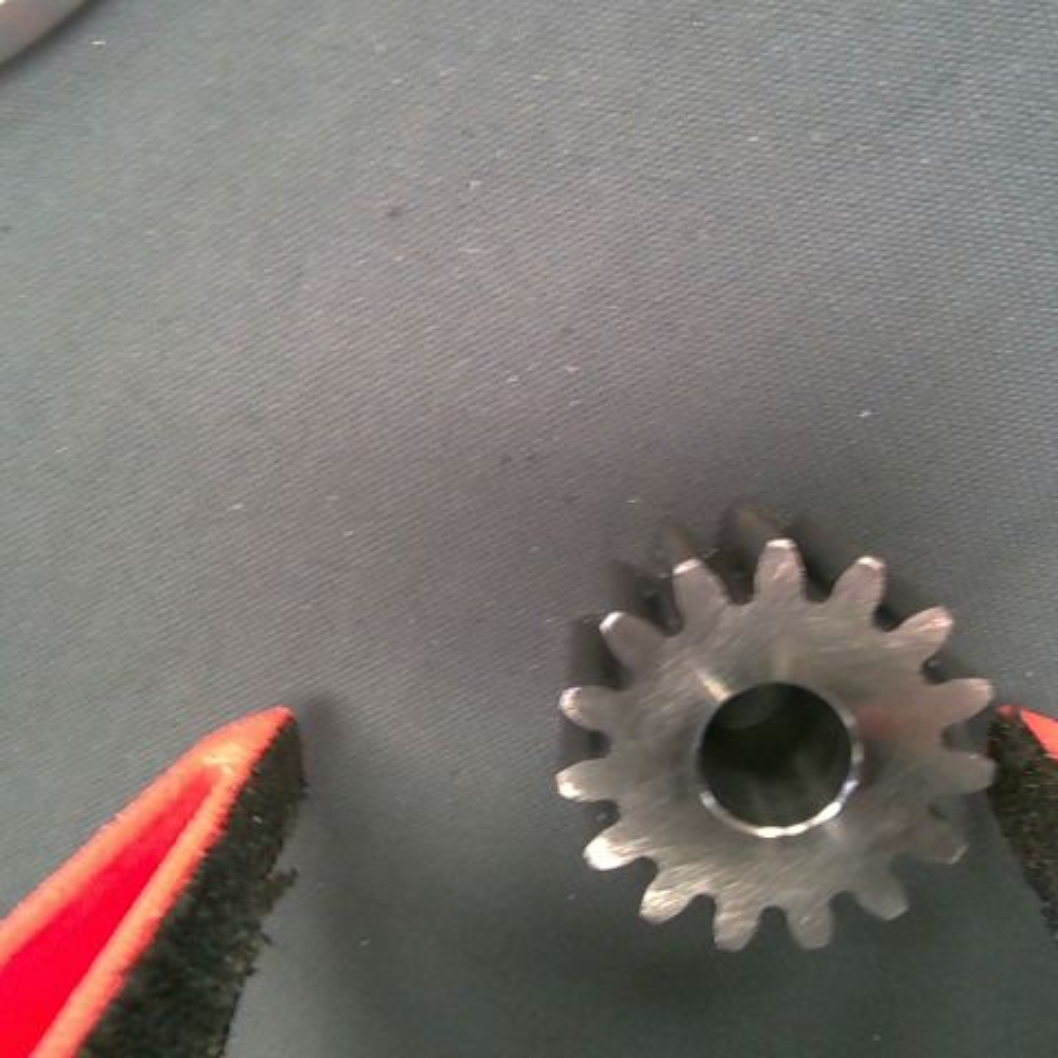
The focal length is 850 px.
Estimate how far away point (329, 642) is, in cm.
10.2
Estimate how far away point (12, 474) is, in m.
0.10
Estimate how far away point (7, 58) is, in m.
0.09
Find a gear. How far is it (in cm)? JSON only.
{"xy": [776, 761], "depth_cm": 9.0}
